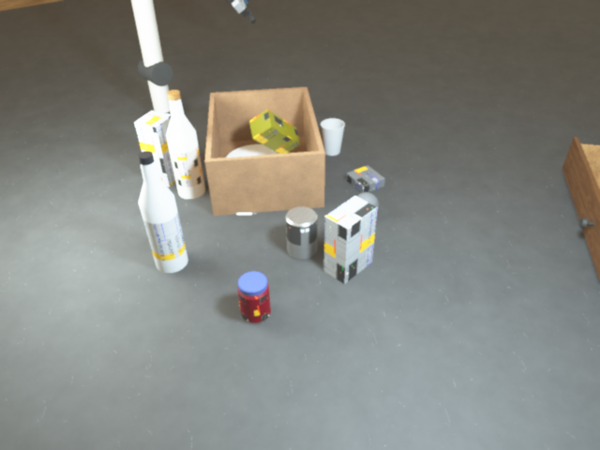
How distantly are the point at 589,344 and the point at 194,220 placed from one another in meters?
0.954

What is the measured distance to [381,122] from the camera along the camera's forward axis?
5.703 ft

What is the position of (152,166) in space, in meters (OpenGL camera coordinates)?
(-0.303, 0.120, -1.030)

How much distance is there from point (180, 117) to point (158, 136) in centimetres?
11.2

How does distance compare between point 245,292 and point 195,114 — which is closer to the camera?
point 245,292

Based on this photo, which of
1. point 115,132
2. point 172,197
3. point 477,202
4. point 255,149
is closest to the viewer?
point 172,197

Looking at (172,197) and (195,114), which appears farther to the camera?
(195,114)

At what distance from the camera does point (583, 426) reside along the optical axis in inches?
34.36

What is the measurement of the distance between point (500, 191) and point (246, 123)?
2.618ft

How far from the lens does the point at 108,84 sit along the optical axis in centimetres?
202.5

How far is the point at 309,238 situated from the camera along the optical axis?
3.841 ft

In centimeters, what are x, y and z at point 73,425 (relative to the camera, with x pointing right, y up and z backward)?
(-40.2, -35.5, -89.1)

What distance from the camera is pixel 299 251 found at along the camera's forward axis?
1191 mm

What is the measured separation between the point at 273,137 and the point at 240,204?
0.796 feet

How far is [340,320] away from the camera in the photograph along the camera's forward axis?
1.065 metres

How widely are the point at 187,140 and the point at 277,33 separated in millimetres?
1381

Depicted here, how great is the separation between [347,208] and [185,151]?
488mm

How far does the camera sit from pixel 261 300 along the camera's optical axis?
1.018m

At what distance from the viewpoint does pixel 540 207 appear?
135.1 cm

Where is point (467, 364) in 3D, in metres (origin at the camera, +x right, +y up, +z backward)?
(0.325, -0.270, -0.974)

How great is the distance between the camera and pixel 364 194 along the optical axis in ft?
4.266

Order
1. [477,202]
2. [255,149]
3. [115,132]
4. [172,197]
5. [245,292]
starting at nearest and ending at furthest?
[245,292] → [172,197] → [477,202] → [255,149] → [115,132]
